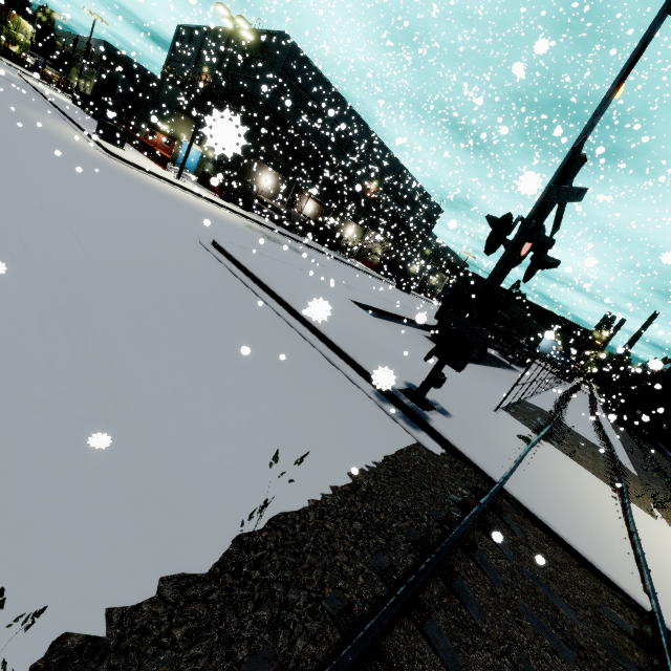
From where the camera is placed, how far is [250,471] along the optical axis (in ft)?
10.9

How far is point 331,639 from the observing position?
2.23 metres

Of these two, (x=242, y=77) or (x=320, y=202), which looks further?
(x=320, y=202)

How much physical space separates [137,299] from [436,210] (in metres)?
63.7

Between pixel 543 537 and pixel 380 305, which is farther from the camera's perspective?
pixel 380 305

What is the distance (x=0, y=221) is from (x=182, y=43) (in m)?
53.0

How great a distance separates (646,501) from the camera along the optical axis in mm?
9633

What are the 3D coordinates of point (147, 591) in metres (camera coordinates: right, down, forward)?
(-1.15, 1.56, 2.04)

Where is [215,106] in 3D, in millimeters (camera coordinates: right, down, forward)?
(-12948, -24709, 36188)

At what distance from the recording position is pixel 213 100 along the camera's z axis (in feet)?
118

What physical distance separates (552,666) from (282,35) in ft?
134

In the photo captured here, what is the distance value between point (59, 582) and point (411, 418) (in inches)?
212

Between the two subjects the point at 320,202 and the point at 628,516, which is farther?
the point at 320,202

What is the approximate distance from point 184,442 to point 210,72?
47584 millimetres

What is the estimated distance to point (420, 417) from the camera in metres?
6.26

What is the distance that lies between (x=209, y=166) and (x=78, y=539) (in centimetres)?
4087

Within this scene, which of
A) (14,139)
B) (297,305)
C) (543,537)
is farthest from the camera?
(14,139)

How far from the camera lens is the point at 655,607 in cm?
416

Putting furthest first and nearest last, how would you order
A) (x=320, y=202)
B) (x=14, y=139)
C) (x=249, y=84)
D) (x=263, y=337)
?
(x=320, y=202)
(x=249, y=84)
(x=14, y=139)
(x=263, y=337)

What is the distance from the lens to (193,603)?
6.84 feet

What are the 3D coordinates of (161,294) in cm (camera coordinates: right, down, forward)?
(-308, -74, 596)

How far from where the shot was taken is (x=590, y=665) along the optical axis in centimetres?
316

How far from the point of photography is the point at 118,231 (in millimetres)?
7844
